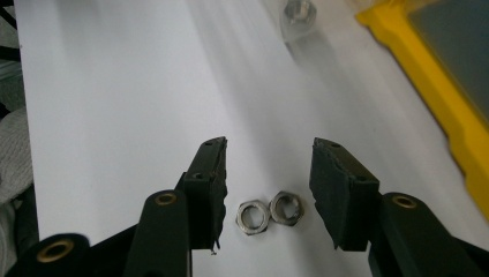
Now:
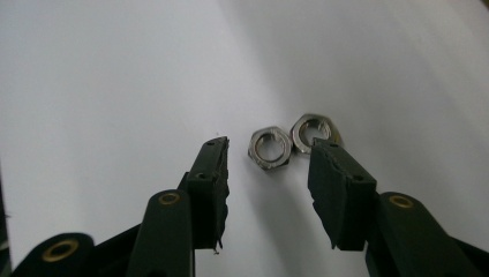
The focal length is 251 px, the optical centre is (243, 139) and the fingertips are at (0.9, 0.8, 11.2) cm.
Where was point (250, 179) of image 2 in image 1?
[238, 242]
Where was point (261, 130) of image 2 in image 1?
[246, 203]
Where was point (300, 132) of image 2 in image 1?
[276, 206]
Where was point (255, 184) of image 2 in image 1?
[241, 245]
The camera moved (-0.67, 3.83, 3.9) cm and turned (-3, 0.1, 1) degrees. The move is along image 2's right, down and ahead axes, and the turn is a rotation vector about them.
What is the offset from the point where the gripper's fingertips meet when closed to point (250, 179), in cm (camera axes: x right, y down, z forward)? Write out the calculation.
Same point in image 1: (238, 242)
Lens distortion: small
Without the rotation = (238, 242) rotated by (3, -0.1, -1) degrees = (239, 227)
Shift in y = 227 - 179 = 48 px
Pixels from centre = 227 - 139 = 88 px
Depth = (focal length × move down - pixels from centre × move ahead) / shift = (251 × 3.83 - 88 × 3.9) / 48 = (961.33 - 343.2) / 48 = 618.13 / 48 = 12.9 cm
Right of the camera = (x - centre x) × depth / focal length = (250 - 243) × 12.9 / 251 = 0.4 cm
Down from the camera = (y - centre y) × depth / focal length = (179 - 139) × 12.9 / 251 = 2.1 cm
From the fingertips = (right, down, depth) - fingertips = (0.4, 2.1, 12.9) - (0.9, 0.8, 11.2) = (-0.5, 1.3, 1.7) cm
Would closing now pinch that exact spot? maybe
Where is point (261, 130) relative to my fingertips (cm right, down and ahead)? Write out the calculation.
Same point in image 1: (246, 203)
Lens distortion: small
Without the rotation = (246, 203) rotated by (3, -0.1, -1) degrees = (247, 189)
Shift in y = 189 - 130 = 59 px
Pixels from centre = 189 - 139 = 50 px
Depth = (focal length × move down - pixels from centre × move ahead) / shift = (251 × 3.83 - 50 × 3.9) / 59 = (961.33 - 195) / 59 = 766.33 / 59 = 13.0 cm
Right of the camera = (x - centre x) × depth / focal length = (261 - 243) × 13.0 / 251 = 0.9 cm
Down from the camera = (y - centre y) × depth / focal length = (130 - 139) × 13.0 / 251 = -0.5 cm
From the fingertips = (right, down, depth) - fingertips = (0.9, -0.5, 13.0) - (0.9, 0.8, 11.2) = (0.0, -1.3, 1.8) cm
Would closing now pinch that exact spot? no
